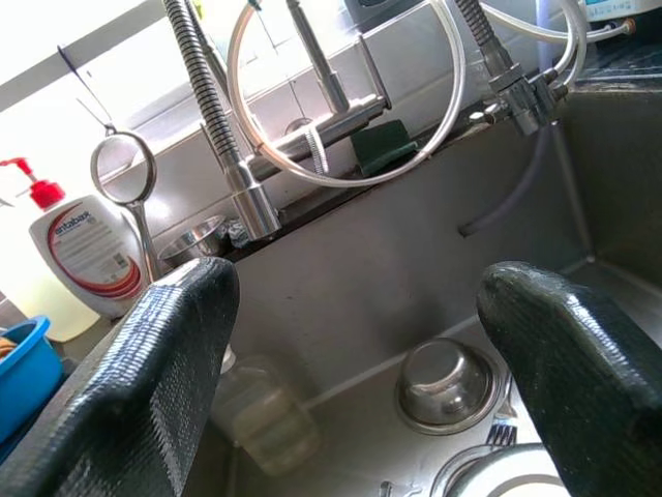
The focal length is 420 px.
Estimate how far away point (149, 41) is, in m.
0.459
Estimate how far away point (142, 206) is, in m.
0.461
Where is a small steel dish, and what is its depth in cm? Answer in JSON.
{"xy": [205, 240], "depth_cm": 44.8}
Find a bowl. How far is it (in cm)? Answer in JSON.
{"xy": [447, 388], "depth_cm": 43.5}
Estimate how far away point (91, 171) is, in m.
0.460
